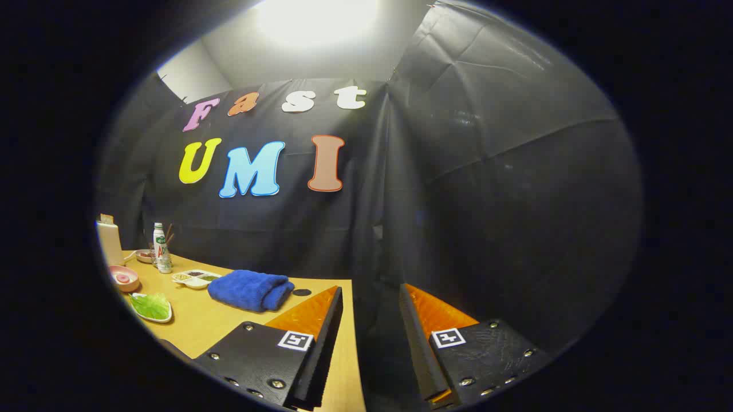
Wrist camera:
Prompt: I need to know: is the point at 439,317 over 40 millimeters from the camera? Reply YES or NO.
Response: YES

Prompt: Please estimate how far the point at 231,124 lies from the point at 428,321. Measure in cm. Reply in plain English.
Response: As the crow flies, the point at 231,124 to the point at 428,321 is 111.1 centimeters.

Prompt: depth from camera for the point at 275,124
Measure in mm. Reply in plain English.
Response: The camera is separated from the point at 275,124 by 672 millimeters.

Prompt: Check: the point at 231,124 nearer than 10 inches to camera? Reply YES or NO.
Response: NO

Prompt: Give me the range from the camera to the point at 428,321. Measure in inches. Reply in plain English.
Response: The distance between the lens and the point at 428,321 is 3.0 inches.

